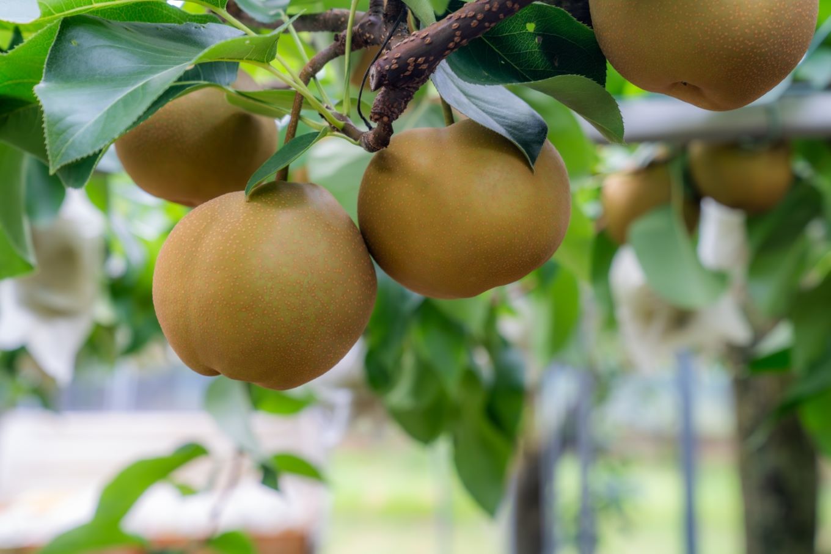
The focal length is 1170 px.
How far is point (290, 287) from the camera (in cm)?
49.1
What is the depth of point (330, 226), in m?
0.513
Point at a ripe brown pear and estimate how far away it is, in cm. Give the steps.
Position in the image: (264, 285)
Opposite edges: (156, 311), (371, 260)
Size in pixels = √((371 - 156)² + (311 - 260)²) = 221 px
Real size ≈ 9.5 cm
Depth = focal length × real size / size in pixels = 1170 × 9.5 / 221 = 50.3 cm
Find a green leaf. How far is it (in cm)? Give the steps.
Position in the image: (124, 76)
Opposite edges: (43, 109), (277, 29)
Size in pixels = √((277 - 43)² + (109 - 29)²) = 247 px
Real size ≈ 9.9 cm
Depth = focal length × real size / size in pixels = 1170 × 9.9 / 247 = 46.9 cm
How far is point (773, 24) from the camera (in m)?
0.477
